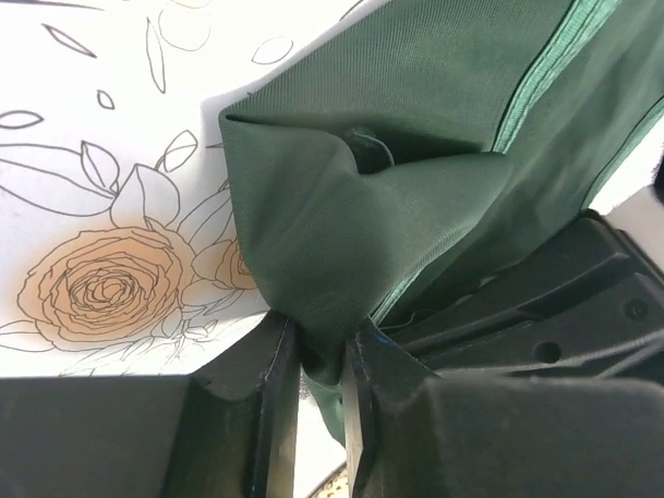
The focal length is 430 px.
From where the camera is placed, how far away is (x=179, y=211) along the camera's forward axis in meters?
0.101

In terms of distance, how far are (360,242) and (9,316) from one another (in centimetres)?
8.3

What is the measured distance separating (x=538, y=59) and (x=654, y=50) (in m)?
0.105

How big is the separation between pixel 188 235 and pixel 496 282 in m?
0.131

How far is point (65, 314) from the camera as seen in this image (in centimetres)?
10.1

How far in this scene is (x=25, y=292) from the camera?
0.092m

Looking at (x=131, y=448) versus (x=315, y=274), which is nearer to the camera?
(x=131, y=448)

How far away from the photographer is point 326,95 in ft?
0.341

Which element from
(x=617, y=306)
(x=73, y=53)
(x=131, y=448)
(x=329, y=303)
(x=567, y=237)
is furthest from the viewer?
(x=567, y=237)

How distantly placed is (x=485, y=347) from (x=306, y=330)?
0.084 m

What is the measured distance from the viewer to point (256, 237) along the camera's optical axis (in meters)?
0.113

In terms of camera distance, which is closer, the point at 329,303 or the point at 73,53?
the point at 73,53

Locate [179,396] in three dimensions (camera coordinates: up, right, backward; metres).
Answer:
(-0.012, -0.013, -0.035)

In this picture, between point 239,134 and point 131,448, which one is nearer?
point 131,448

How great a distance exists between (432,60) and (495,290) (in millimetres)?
103

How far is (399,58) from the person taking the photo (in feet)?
0.354

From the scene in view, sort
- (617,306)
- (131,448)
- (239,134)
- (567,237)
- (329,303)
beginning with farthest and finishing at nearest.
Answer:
1. (567,237)
2. (617,306)
3. (329,303)
4. (239,134)
5. (131,448)

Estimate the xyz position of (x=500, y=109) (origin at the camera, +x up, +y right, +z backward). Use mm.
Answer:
(47, 57, -145)

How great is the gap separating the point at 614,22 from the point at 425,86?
9.0 cm

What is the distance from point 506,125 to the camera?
15.4 cm

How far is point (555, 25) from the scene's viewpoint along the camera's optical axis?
0.130m

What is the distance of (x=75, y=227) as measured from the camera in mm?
89

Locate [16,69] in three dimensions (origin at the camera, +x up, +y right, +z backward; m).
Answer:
(0.029, -0.050, -0.066)
